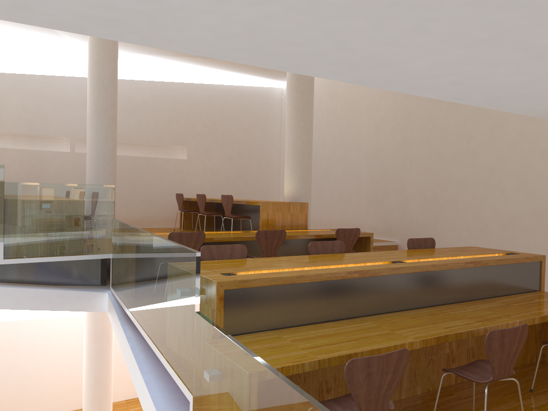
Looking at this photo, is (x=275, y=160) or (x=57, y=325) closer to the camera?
(x=57, y=325)

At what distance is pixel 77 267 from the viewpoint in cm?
538

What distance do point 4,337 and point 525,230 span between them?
8.20 metres

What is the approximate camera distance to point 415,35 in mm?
441

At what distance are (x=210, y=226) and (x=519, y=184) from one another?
5.57 m

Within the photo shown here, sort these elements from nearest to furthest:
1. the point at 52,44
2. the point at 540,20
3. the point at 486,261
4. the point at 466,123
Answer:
the point at 540,20 < the point at 486,261 < the point at 466,123 < the point at 52,44

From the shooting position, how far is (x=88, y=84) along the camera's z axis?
700 cm

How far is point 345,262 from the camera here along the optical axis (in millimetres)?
3450

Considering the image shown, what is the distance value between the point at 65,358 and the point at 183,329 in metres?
7.00

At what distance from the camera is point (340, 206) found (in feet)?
29.2

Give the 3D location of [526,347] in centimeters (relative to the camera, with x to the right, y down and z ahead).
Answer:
(216, 121, 405)

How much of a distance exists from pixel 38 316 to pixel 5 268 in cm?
395

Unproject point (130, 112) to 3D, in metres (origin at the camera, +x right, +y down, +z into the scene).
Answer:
(-2.73, -1.76, 9.00)

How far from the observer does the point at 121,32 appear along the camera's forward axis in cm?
46

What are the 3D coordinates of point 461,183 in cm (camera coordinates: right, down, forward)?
(262, -31, 663)

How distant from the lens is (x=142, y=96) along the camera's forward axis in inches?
359

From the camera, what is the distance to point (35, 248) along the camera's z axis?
490 centimetres

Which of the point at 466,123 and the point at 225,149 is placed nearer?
the point at 466,123

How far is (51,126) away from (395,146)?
592 centimetres

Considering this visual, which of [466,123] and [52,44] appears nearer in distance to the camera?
[466,123]

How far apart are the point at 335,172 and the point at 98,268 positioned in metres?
4.97

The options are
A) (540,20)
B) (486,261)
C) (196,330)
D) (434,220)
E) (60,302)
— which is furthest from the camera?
(434,220)

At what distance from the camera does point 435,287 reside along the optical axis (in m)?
3.50
